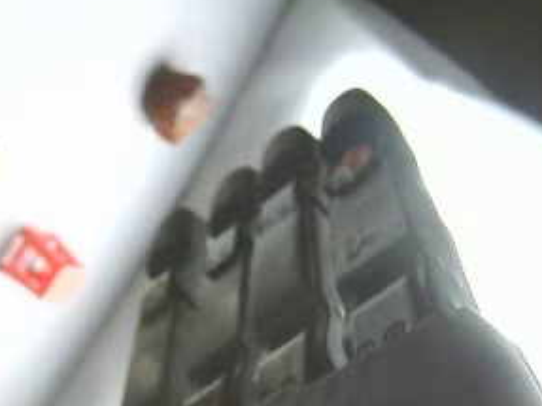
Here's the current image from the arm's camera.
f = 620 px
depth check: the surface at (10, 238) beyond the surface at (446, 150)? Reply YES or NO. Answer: NO
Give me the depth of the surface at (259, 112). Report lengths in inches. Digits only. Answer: 21.2
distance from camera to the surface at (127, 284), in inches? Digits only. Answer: 20.4
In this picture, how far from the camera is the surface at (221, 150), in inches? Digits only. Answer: 21.2
